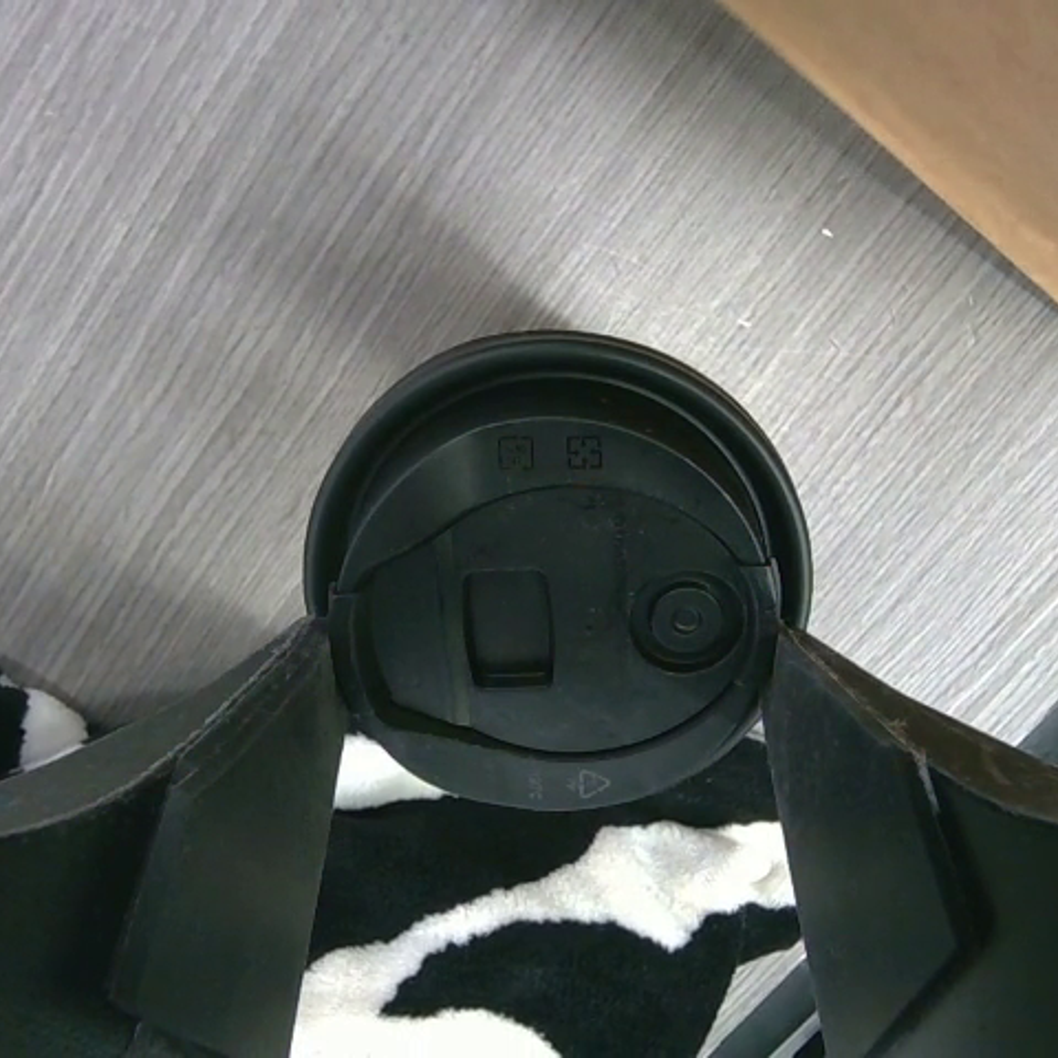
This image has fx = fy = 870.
Is the breadth of the black lid smaller than 0.2 m? Write 1 for yes and 0 for no.
Answer: 1
What depth would a depth sensor at the camera report for the black lid? Roughly is fine. Reply in plain English.
Answer: The black lid appears at a camera distance of 0.14 m.
